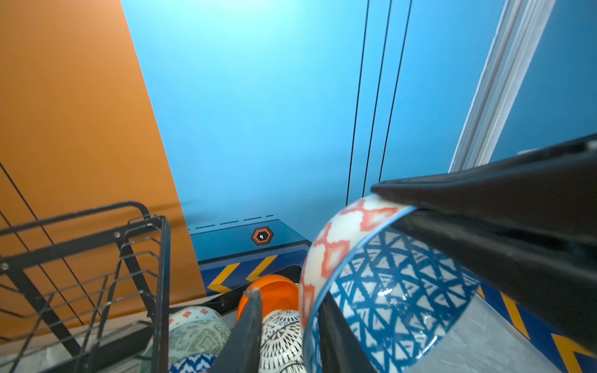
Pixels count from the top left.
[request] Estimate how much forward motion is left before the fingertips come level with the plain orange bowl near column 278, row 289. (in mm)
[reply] 175 millimeters.
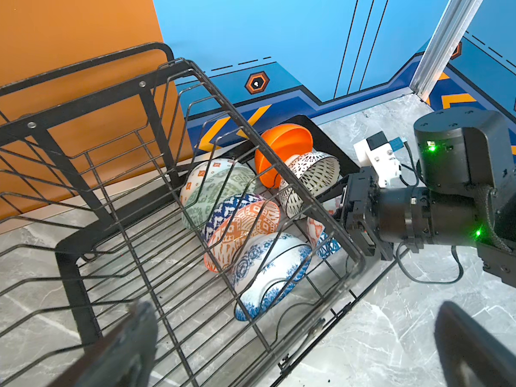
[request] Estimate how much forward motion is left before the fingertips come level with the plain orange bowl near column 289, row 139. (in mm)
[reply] 375 millimeters.
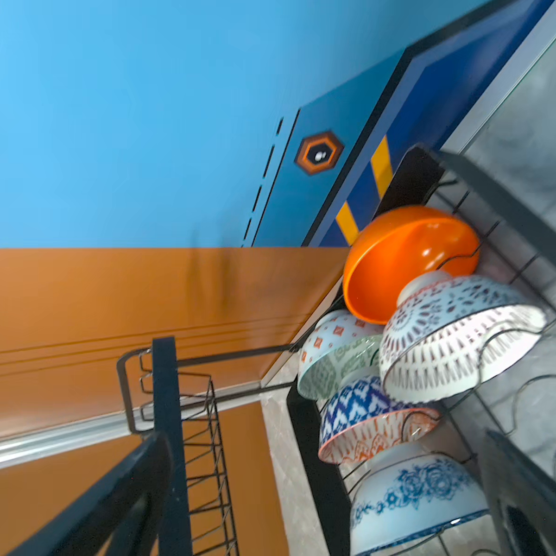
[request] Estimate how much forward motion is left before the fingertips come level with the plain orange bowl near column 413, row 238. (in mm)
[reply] 177 millimeters.
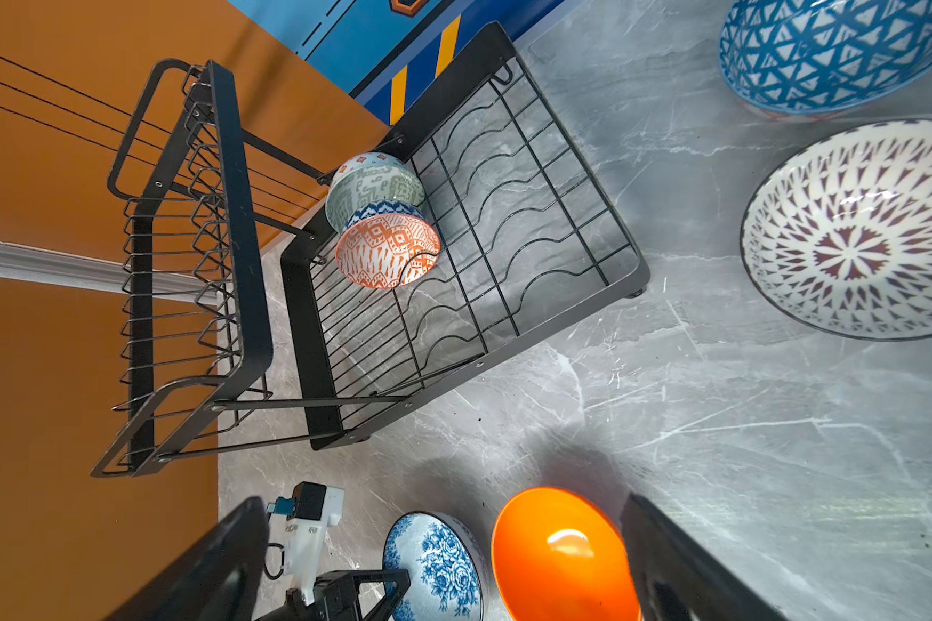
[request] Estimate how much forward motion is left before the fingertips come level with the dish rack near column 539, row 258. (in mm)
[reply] 288 millimeters.
